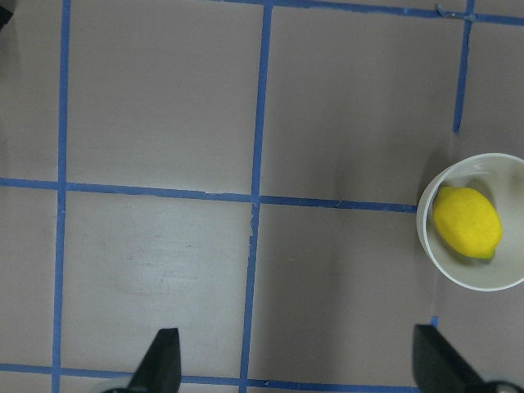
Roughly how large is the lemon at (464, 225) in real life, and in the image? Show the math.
True span ≈ 7.0 cm
Edge pixels: (455, 249), (479, 192)
Span in pixels = √((479 − 455)² + (249 − 192)²) = 62 px
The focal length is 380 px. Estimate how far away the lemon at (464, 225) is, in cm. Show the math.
Distance from the camera = focal length × true span / span in pixels = 380 × 7.0 / 62 = 42.9 cm
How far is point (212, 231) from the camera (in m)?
0.48
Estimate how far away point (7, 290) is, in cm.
47.9
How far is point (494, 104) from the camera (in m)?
0.47
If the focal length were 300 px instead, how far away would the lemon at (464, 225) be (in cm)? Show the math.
Distance from the camera = focal length × true span / span in pixels = 300 × 7.0 / 62 = 33.9 cm
